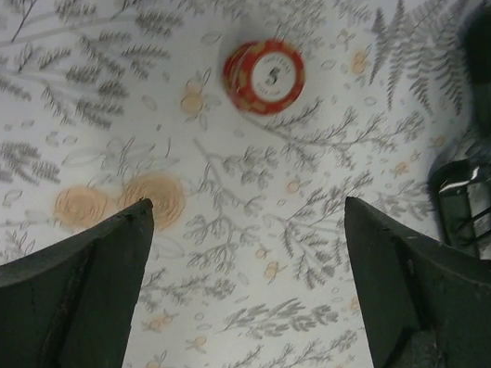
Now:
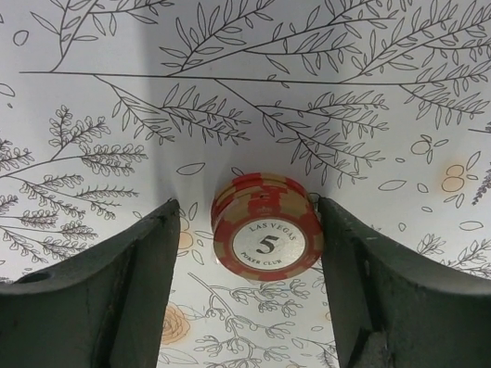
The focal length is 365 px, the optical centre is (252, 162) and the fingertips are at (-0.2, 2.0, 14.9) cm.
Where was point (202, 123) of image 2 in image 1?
[224, 3]
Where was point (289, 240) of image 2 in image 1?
[286, 73]
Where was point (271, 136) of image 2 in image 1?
[263, 18]
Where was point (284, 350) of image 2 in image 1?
[256, 231]
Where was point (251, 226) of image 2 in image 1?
[264, 59]
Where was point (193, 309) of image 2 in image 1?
[191, 182]
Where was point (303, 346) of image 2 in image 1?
[270, 224]
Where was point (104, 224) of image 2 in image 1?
[137, 84]
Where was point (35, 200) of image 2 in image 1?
[86, 56]
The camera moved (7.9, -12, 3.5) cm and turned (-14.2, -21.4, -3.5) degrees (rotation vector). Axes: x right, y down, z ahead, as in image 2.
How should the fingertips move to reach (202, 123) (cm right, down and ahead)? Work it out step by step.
Match in image 1: (224, 3)
Lens distortion: small
With the camera's turn undone = (224, 3) rotated by (14.2, 21.4, 3.5) degrees = (387, -131)
Parallax in y = -131 - 123 = -254 px
Pixels from centre = -131 - 162 = -293 px
Depth = (focal length * move down - pixels from centre * move ahead) / parallax = (365 * (-12) - (-293) * 3.5) / (-254) = (-4380 - (-1025.5)) / (-254) = -3354.5 / (-254) = 13.2 cm
Right of the camera = (x - centre x) * depth / focal length = (202 - 252) * 13.2 / 365 = -1.8 cm
Down from the camera = (y - centre y) * depth / focal length = (123 - 162) * 13.2 / 365 = -1.4 cm
Offset = (right, down, depth) - fingertips = (-1.8, -1.4, 13.2) - (-0.2, 2.0, 14.9) = (-1.6, -3.4, -1.7) cm
If I closed now, would that point be between the fingertips? no
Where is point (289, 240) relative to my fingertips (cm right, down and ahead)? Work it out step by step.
Match in image 1: (286, 73)
Lens distortion: small
With the camera's turn undone = (286, 73) rotated by (14.2, 21.4, 3.5) degrees = (459, -44)
Parallax in y = -44 - 240 = -284 px
Pixels from centre = -44 - 162 = -206 px
Depth = (focal length * move down - pixels from centre * move ahead) / parallax = (365 * (-12) - (-206) * 3.5) / (-284) = (-4380 - (-721)) / (-284) = -3659 / (-284) = 12.9 cm
Right of the camera = (x - centre x) * depth / focal length = (289 - 252) * 12.9 / 365 = 1.3 cm
Down from the camera = (y - centre y) * depth / focal length = (240 - 162) * 12.9 / 365 = 2.8 cm
Offset = (right, down, depth) - fingertips = (1.3, 2.8, 12.9) - (-0.2, 2.0, 14.9) = (1.5, 0.8, -2.0) cm
If I closed now, would that point be between the fingertips? maybe
